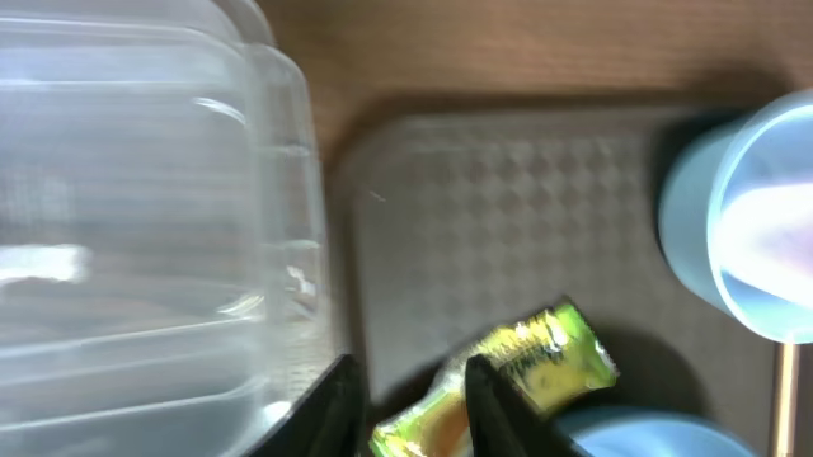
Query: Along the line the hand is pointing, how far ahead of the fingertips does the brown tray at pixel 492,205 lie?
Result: 5.4 in
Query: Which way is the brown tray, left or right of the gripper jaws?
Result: Right
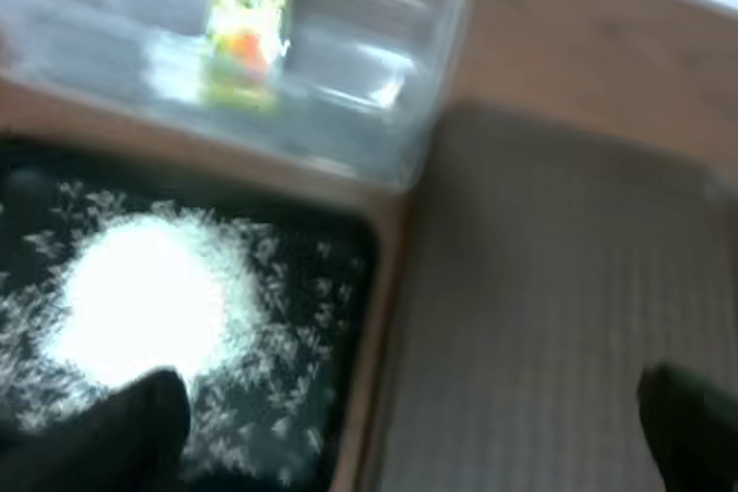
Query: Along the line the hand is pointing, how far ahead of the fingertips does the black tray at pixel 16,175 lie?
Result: 9.7 in
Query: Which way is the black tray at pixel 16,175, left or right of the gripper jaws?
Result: Left
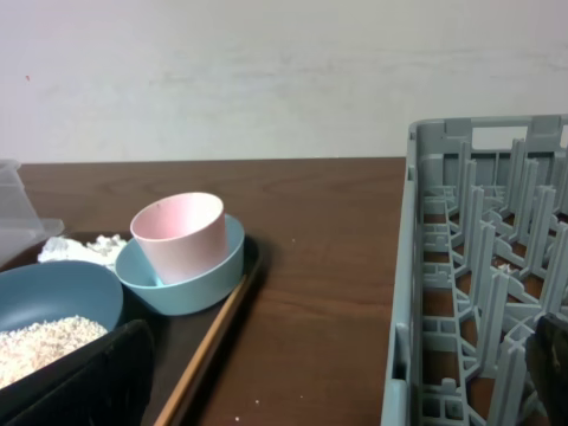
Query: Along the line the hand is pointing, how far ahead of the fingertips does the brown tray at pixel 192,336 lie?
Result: 6.9 in
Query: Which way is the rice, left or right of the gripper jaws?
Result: Left
